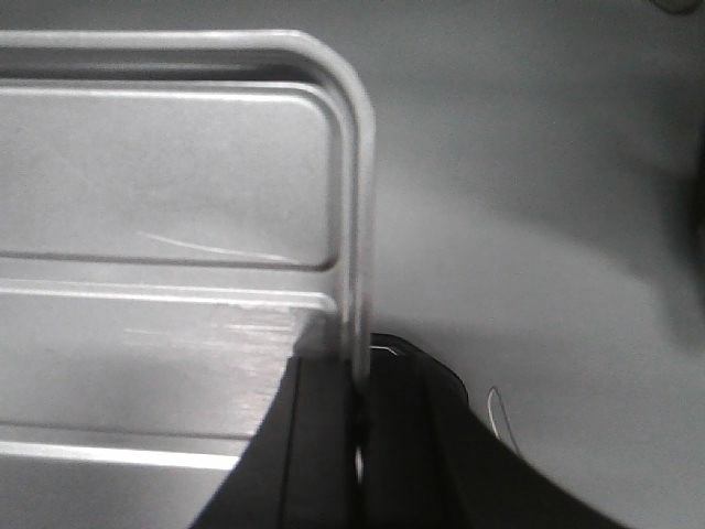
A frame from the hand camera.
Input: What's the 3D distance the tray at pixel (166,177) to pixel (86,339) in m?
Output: Somewhere around 0.070 metres.
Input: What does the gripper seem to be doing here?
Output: It seems to be gripping or reaching for the edge of a metal tray, though a single photo can't show for certain which.
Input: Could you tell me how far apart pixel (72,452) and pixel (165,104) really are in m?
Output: I'd say 0.110 metres.
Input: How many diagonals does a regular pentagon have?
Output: A regular pentagon has five diagonals.
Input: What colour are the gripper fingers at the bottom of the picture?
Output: The gripper fingers are black.
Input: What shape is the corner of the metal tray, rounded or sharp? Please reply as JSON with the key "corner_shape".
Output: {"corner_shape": "rounded"}
